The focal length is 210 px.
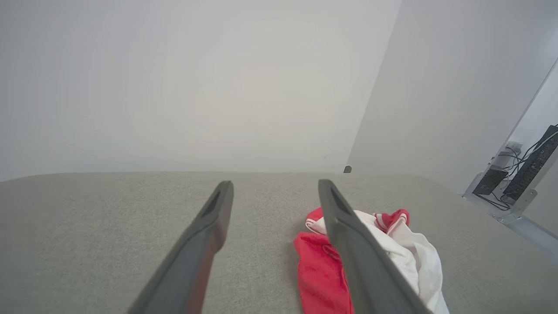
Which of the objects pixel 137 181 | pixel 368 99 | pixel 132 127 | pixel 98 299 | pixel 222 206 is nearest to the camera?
pixel 222 206

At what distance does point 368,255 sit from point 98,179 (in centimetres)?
49.1

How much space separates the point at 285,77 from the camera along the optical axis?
61.0cm

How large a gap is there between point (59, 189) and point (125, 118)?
240mm

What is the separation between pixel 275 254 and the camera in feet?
0.94

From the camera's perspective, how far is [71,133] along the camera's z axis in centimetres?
52.1

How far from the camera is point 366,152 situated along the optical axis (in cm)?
86.9

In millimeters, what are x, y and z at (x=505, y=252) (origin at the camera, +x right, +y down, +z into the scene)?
(442, 198, 387)

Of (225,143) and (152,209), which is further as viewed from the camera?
(225,143)

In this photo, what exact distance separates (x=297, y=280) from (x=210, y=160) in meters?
0.48

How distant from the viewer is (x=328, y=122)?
0.72 metres

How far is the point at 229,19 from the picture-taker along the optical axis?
0.51 meters

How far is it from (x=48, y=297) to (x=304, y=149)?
25.75 inches

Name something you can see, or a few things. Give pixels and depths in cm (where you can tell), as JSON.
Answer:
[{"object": "garment", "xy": [318, 270], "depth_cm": 23.5}, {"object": "power strip", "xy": [529, 165]}]

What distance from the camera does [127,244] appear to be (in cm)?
26.9

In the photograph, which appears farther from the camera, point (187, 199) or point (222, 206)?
point (187, 199)

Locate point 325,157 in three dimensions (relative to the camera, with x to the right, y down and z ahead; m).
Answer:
(0.175, 0.025, 0.786)

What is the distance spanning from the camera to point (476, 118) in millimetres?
938
